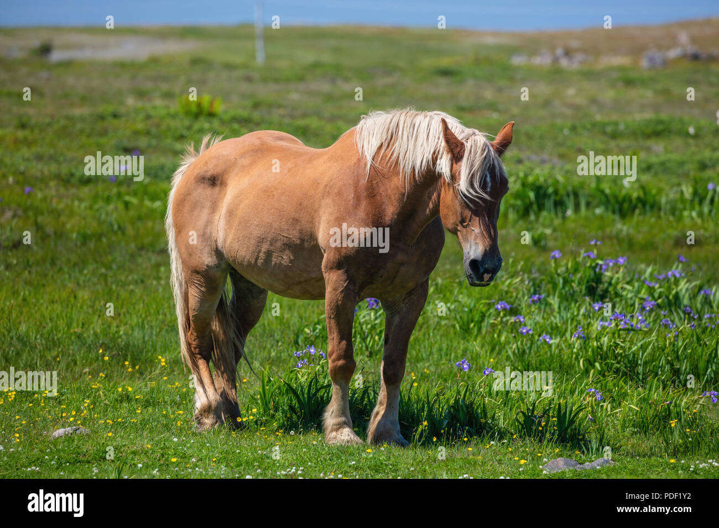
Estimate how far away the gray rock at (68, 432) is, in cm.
552.3
